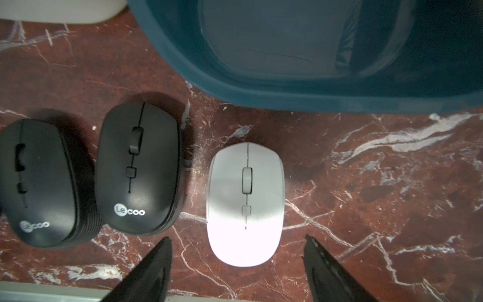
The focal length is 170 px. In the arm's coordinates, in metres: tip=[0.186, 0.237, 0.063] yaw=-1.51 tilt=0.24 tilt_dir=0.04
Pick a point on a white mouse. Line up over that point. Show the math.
White mouse: at (245, 204)
Going straight down, the gripper lands at: (238, 218)
Error right in the picture ≈ 0.005 m
Error up in the picture ≈ 0.009 m
Picture right, in the arm's axes = (cos(yaw), sin(yaw)) = (cos(-1.51), sin(-1.51)) = (0.061, -0.998)
Picture up, in the arm's axes = (-sin(yaw), cos(yaw)) = (0.998, 0.061)
Move = error right × picture right + error up × picture up = 0.005 × (0.061, -0.998) + 0.009 × (0.998, 0.061) = (0.009, -0.004) m
Goal = tip + move = (0.186, 0.237) + (0.009, -0.004) = (0.195, 0.233) m
Distance to move = √(0.009² + (-0.004)²) = 0.010 m
Already lined up (within 0.02 m)? 0.010 < 0.02, so yes
